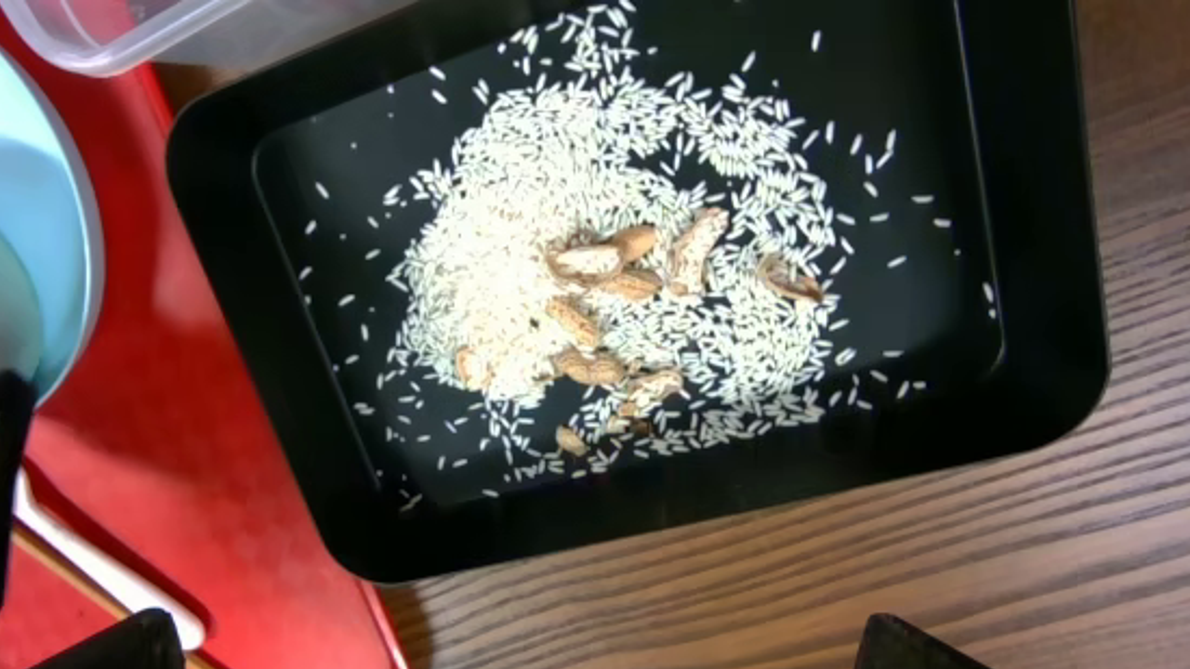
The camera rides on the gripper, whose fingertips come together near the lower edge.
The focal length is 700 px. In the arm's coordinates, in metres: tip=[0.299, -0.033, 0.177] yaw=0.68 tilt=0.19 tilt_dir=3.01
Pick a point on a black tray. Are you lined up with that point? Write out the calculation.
Black tray: pixel (944, 72)
Going straight down, the gripper lands at: (581, 348)
Error right in the picture ≈ 0.112 m
Error up in the picture ≈ 0.094 m
Picture right, in the arm's axes = (cos(yaw), sin(yaw)) = (cos(0.68), sin(0.68)) = (0.778, 0.629)
Picture up, in the arm's axes = (-sin(yaw), cos(yaw)) = (-0.629, 0.778)
Move = error right * picture right + error up * picture up = 0.112 * (0.778, 0.629) + 0.094 * (-0.629, 0.778) = (0.028, 0.144) m
New position = tip + move = (0.299, -0.033) + (0.028, 0.144) = (0.327, 0.111) m
Length of the move = sqrt(0.028^2 + 0.144^2) = 0.147 m
Lined up (within 0.02 m)? 0.147 >= 0.02, so no
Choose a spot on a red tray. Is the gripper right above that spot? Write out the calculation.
Red tray: pixel (156, 447)
Going straight down, the gripper lands at: (581, 348)
Error right in the picture ≈ -0.190 m
Error up in the picture ≈ -0.056 m
Picture right, in the arm's axes = (cos(yaw), sin(yaw)) = (cos(0.68), sin(0.68)) = (0.778, 0.629)
Picture up, in the arm's axes = (-sin(yaw), cos(yaw)) = (-0.629, 0.778)
Move = error right * picture right + error up * picture up = -0.190 * (0.778, 0.629) + (-0.056) * (-0.629, 0.778) = (-0.113, -0.163) m
New position = tip + move = (0.299, -0.033) + (-0.113, -0.163) = (0.186, -0.196) m
Length of the move = sqrt((-0.113)^2 + (-0.163)^2) = 0.198 m
Lined up (within 0.02 m)? 0.198 >= 0.02, so no
